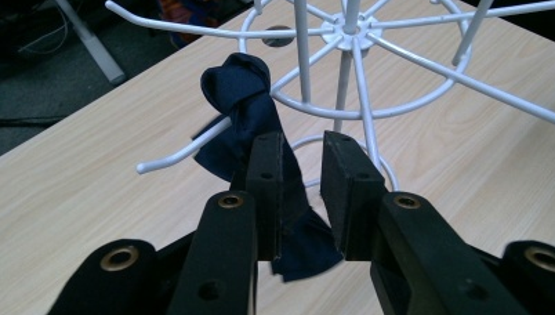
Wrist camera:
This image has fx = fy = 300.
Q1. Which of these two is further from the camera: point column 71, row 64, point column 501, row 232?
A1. point column 71, row 64

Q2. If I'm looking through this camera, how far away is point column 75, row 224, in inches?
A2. 12.6

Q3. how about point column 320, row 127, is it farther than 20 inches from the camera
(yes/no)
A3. no

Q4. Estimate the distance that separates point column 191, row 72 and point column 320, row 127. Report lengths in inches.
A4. 7.9

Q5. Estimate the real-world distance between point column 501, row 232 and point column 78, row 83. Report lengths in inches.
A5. 60.4

